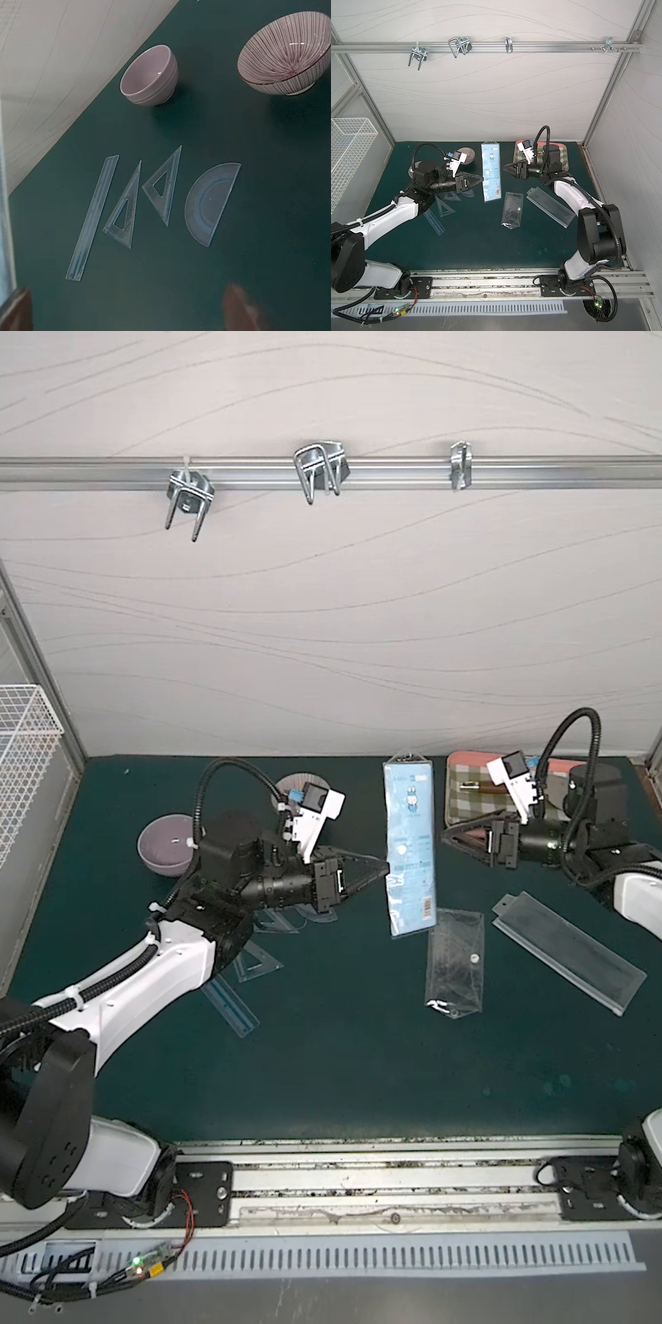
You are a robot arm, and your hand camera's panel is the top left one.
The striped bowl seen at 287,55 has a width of 13.0 cm.
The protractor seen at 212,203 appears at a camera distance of 37.7 cm.
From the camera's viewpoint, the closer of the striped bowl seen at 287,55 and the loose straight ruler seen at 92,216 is the striped bowl.
